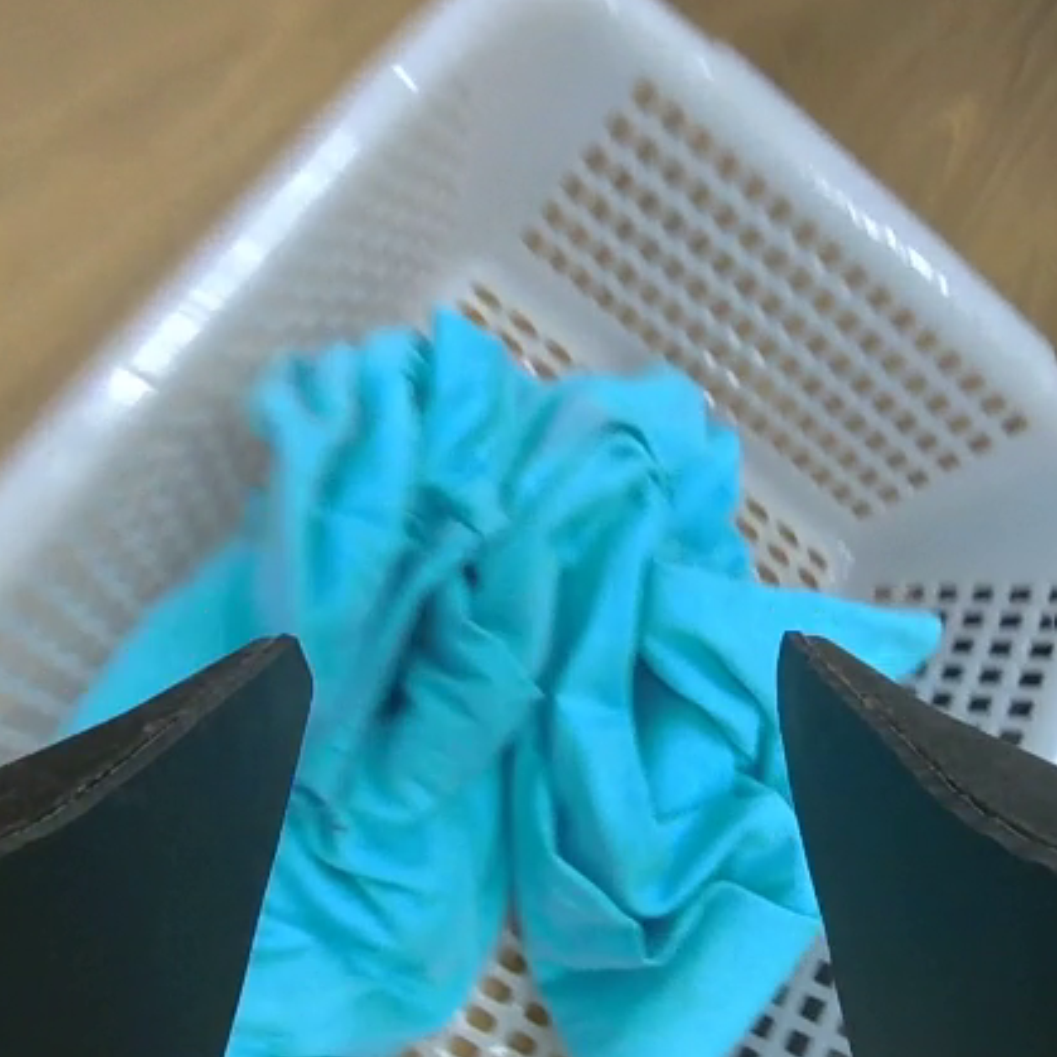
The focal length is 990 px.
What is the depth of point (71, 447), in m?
0.196
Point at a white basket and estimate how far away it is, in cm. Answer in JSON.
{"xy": [558, 165], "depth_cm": 31.0}
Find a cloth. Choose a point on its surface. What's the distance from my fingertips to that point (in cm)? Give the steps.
Where the fingertips would meet: pixel (540, 654), depth: about 14.9 cm
Cloth: pixel (503, 558), depth: about 25.9 cm
Forward = object depth - fingertip depth = 25.9 - 14.9 = 11.0 cm
Right of the fingertips: about -1.4 cm
Down from the fingertips: about -1.3 cm
Distance = sqrt(forward^2 + right^2 + down^2) = sqrt(11.0^2 + (-1.4)^2 + (-1.3)^2) = 11.2 cm
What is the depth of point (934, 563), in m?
0.355
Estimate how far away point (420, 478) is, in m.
0.265
